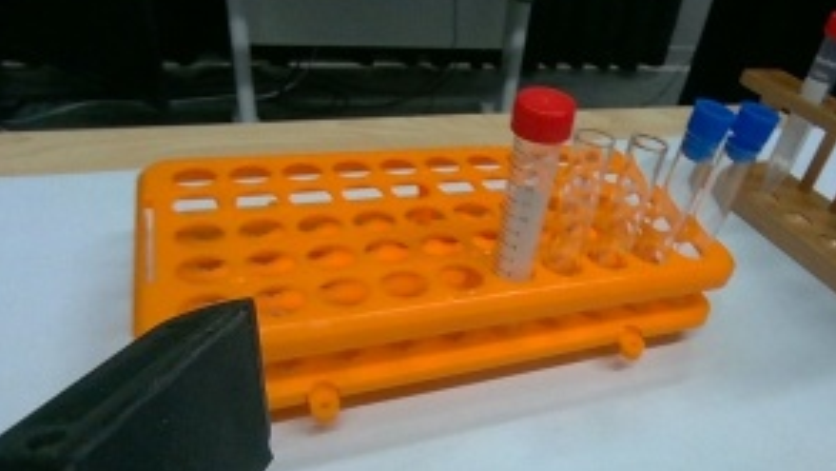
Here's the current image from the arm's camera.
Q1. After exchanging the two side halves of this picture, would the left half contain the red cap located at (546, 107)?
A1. Yes

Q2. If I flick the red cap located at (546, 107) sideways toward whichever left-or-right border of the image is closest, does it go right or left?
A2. Right

